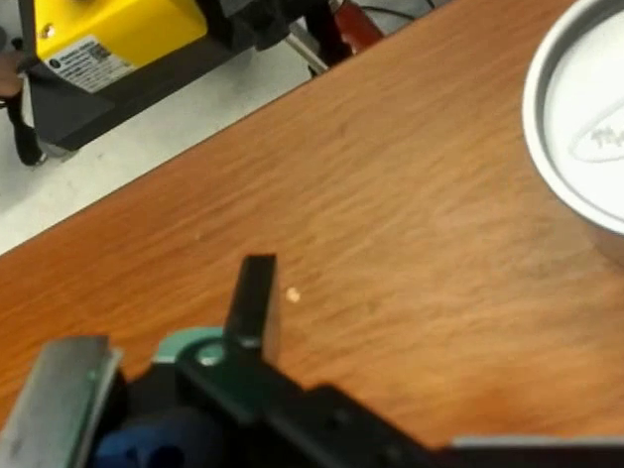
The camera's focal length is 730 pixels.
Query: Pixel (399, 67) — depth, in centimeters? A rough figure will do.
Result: The depth is 25 centimeters.
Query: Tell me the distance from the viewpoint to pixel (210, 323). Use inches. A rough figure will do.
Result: Its depth is about 11 inches.
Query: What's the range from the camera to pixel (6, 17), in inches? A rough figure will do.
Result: Approximately 59 inches.
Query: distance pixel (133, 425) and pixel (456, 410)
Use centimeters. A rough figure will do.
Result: Somewhere around 13 centimeters.
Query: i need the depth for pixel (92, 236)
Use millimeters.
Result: It's about 307 millimeters away.
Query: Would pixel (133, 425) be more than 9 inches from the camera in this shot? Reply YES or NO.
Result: NO.
